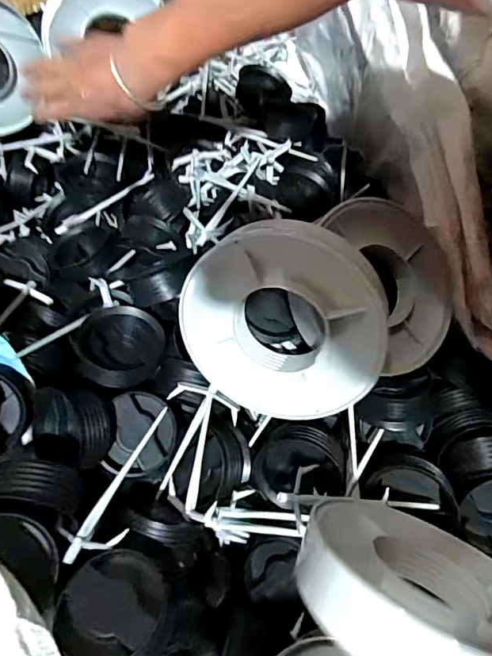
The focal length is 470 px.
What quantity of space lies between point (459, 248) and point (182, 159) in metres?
0.350

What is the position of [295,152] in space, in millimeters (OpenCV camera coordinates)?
(65, -222, 563)

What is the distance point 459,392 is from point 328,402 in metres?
0.149

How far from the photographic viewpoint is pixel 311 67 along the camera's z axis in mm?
666

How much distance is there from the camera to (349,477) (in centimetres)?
41.8

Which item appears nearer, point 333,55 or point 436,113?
point 436,113

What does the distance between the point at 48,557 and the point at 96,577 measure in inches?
1.64

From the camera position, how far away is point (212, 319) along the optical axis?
36.9cm

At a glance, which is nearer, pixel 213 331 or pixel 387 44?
pixel 213 331

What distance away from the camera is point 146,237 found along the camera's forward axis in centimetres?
51.4

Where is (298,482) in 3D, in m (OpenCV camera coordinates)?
(0.046, 0.128, 0.409)

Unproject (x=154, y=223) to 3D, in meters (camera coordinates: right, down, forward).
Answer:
(-0.100, -0.119, 0.514)

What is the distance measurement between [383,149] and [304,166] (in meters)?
0.100

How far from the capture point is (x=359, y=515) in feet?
1.182

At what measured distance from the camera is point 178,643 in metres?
0.342

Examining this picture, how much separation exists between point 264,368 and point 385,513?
0.475 feet

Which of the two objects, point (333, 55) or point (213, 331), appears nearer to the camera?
point (213, 331)

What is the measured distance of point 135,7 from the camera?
1.785ft

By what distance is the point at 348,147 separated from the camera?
2.089ft

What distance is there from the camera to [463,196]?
41.6 cm

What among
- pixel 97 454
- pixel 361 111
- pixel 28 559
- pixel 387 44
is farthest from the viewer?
pixel 361 111

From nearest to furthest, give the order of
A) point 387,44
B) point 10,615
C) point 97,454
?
point 10,615 < point 97,454 < point 387,44

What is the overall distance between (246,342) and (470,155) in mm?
276
